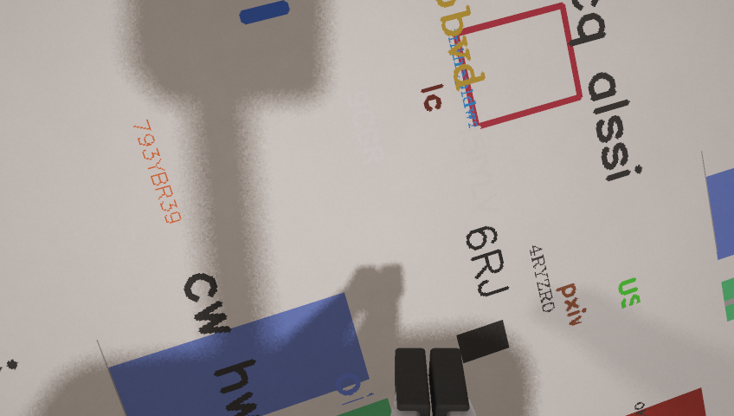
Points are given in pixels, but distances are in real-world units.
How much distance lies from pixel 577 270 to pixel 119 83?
0.14 m

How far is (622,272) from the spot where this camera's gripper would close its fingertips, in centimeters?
9.0

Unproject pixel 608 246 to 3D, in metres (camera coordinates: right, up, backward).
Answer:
(0.075, -0.012, -0.175)

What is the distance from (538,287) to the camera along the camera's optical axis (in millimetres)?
173

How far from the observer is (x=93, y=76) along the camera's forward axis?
0.14 m

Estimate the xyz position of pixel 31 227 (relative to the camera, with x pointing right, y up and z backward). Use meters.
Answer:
(-0.086, -0.005, -0.146)

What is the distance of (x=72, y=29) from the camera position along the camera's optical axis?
5.53 inches

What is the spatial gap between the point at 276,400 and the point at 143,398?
0.120 feet

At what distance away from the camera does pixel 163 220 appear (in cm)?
15.1

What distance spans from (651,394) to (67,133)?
7.56 inches

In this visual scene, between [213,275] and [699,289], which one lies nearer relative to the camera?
[213,275]

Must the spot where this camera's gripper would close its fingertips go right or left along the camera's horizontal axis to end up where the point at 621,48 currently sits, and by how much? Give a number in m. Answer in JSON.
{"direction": "right", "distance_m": 0.062}

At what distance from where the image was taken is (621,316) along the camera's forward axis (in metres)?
0.18

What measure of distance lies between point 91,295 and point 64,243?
0.050ft

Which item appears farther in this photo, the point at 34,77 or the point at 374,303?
the point at 374,303

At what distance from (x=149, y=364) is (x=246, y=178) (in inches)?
2.28

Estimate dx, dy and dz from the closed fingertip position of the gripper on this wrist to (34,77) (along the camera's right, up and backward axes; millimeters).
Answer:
(-95, 65, -21)

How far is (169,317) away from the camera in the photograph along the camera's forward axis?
6.11 inches

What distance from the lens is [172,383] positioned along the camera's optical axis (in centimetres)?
15.8

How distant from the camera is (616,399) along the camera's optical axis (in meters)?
0.18

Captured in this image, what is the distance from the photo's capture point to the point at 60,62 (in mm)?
141

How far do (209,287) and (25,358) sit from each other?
0.05m

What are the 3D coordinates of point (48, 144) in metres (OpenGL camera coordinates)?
(-0.081, 0.016, -0.143)
